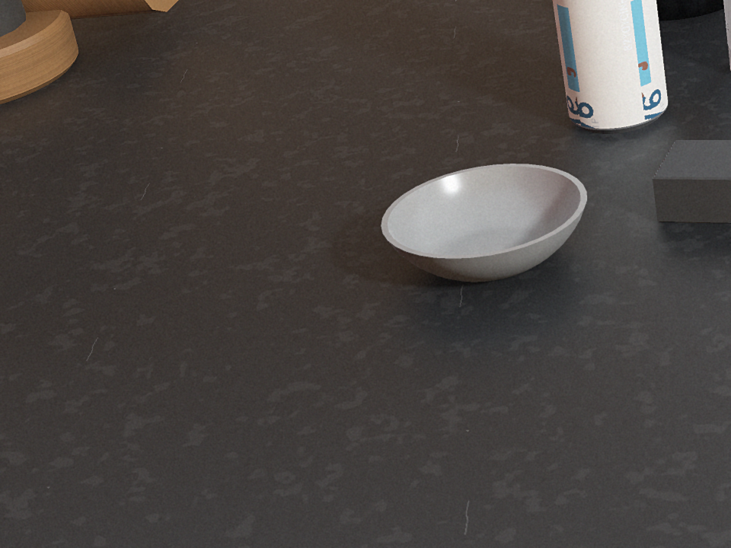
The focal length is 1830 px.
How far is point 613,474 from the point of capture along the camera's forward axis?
2.262 feet

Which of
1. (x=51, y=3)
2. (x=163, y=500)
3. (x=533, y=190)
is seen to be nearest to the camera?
(x=163, y=500)

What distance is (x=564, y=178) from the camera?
868 millimetres

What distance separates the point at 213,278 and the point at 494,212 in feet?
0.47

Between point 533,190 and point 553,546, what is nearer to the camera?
point 553,546

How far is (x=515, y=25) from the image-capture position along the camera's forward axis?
1.14m

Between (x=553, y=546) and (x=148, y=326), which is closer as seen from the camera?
(x=553, y=546)

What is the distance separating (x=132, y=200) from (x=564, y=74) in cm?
24.5

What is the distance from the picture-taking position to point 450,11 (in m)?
1.18

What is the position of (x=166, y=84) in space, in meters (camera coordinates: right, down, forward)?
(-0.127, -0.121, 1.160)

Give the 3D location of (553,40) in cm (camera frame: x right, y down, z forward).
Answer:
(11.4, -14.1, 110.4)

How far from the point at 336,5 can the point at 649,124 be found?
334mm

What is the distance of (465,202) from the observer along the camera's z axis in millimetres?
892

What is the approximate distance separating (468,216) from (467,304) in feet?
0.24

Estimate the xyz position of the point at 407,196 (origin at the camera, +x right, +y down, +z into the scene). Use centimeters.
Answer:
(2.0, -3.7, 88.1)

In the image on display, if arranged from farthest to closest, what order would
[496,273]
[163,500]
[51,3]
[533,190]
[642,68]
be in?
[51,3] > [642,68] > [533,190] > [496,273] > [163,500]

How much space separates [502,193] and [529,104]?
0.14 m

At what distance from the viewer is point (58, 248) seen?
96.6 centimetres

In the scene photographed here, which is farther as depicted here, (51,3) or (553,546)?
(51,3)

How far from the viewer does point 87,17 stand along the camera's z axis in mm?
1243

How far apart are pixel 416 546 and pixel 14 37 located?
0.63 m

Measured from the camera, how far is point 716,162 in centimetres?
85.7

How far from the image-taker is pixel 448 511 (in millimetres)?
688
